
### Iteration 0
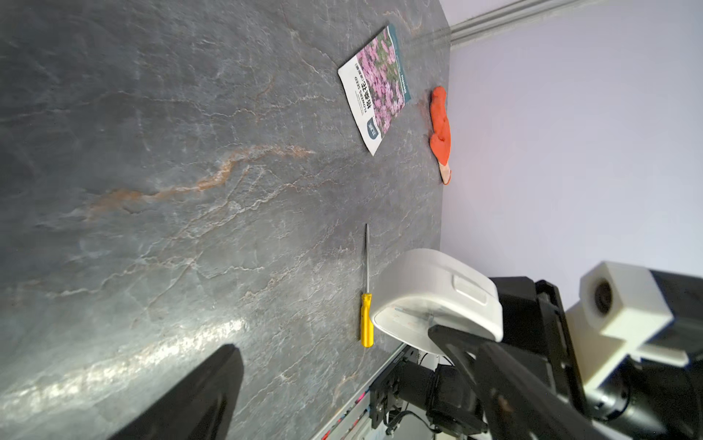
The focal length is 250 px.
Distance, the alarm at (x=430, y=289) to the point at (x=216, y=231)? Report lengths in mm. Around 154 mm

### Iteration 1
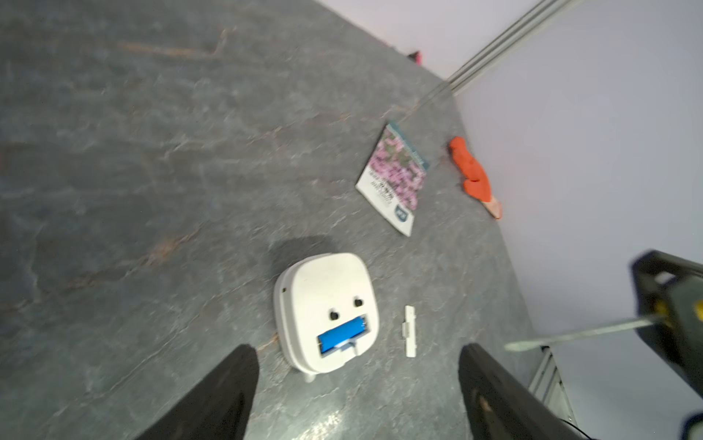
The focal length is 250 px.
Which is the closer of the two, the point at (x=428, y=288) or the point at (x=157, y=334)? The point at (x=157, y=334)
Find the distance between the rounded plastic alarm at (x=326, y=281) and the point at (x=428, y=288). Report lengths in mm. Around 212 mm
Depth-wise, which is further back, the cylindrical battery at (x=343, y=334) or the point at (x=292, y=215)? The point at (x=292, y=215)

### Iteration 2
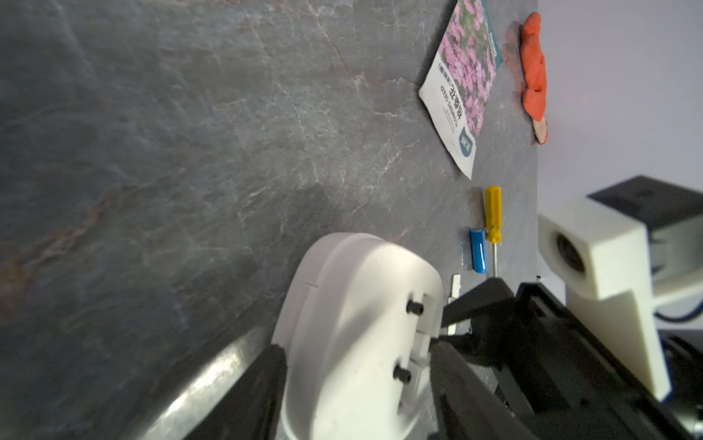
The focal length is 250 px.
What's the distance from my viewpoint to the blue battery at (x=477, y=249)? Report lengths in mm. Around 274 mm
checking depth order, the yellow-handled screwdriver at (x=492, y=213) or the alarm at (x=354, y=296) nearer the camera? The alarm
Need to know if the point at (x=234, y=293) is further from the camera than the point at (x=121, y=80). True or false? True

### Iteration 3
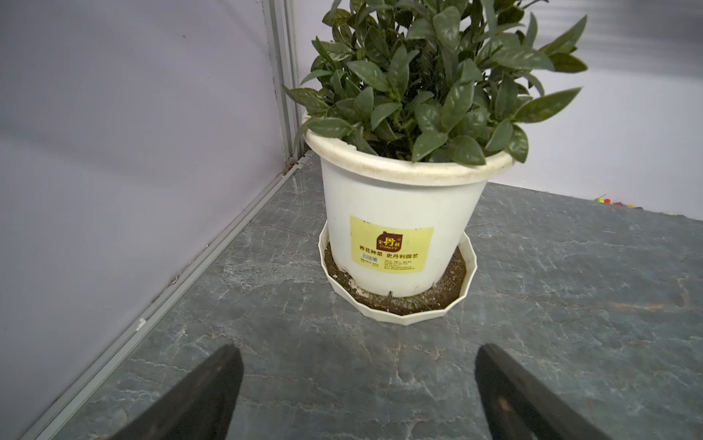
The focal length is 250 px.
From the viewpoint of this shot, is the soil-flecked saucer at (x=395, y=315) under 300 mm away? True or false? True
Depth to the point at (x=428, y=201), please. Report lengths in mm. Around 160 mm
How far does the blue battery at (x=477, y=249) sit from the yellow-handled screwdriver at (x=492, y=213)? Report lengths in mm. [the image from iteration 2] Around 53 mm
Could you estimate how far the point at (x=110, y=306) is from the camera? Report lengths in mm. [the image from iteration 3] Around 226 mm
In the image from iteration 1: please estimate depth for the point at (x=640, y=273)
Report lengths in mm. Around 128 mm
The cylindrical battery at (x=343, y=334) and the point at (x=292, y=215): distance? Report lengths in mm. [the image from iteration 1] Around 122 mm
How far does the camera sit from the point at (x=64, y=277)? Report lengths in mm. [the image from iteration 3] Around 194 mm
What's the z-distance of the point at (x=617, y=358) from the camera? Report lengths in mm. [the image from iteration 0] Around 127 mm
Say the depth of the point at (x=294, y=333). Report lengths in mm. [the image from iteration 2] Around 103 mm
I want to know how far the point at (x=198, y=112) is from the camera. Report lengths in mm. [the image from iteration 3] Around 284 mm
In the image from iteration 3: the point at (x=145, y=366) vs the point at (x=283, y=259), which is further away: The point at (x=283, y=259)
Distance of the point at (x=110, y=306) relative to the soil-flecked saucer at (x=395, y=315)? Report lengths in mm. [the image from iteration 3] Around 261 mm
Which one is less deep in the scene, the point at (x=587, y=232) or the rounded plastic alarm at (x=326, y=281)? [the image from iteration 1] The rounded plastic alarm at (x=326, y=281)
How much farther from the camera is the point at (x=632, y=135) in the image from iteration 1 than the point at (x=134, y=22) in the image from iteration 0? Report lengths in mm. 357 mm
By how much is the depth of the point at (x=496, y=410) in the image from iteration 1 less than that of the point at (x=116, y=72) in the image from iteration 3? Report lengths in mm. 135 mm
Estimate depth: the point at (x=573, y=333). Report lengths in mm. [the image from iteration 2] Around 122 mm
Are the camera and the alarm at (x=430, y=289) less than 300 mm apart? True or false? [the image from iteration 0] True
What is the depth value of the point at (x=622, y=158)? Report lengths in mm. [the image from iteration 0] Around 524 mm
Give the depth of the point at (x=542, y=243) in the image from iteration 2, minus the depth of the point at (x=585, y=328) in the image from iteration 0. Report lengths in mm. -36 mm
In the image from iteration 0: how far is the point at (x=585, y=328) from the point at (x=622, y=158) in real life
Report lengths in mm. Around 596 mm
